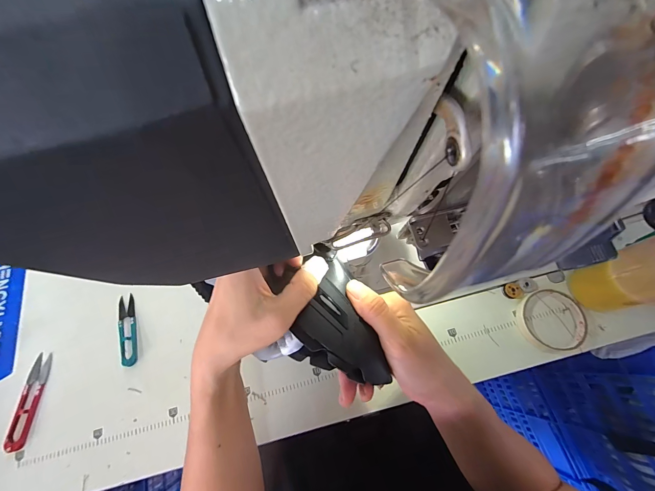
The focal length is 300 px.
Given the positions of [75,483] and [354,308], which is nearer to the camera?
[354,308]

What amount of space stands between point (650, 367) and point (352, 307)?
51.9cm

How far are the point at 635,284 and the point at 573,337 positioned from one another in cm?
9.8

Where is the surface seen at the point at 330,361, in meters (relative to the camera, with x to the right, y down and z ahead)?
(0.002, 0.085, 0.220)

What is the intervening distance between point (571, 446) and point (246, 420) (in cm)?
77.9

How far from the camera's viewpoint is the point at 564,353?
398mm

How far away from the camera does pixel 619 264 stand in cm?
38.9

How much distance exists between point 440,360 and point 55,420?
1.653 feet

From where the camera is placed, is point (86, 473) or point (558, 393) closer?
point (86, 473)

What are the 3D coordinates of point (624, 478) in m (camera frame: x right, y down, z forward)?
(0.549, 0.431, 0.554)

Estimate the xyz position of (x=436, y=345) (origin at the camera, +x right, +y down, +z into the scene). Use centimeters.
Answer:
(9.1, 8.3, 24.8)

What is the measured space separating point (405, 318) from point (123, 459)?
412mm

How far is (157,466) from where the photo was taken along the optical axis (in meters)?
0.40

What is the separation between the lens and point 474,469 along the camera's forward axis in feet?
0.97

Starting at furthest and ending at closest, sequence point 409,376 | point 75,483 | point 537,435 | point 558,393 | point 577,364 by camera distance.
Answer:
point 537,435 > point 558,393 > point 577,364 > point 75,483 > point 409,376

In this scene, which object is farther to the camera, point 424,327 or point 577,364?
point 577,364

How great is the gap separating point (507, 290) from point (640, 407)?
1.072 feet

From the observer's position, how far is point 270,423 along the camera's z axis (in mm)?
393

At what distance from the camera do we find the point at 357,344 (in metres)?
0.23

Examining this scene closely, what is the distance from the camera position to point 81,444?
393mm

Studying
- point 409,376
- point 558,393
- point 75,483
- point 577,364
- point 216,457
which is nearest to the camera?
point 409,376

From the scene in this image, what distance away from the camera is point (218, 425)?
0.25 meters

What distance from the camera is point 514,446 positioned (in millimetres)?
288
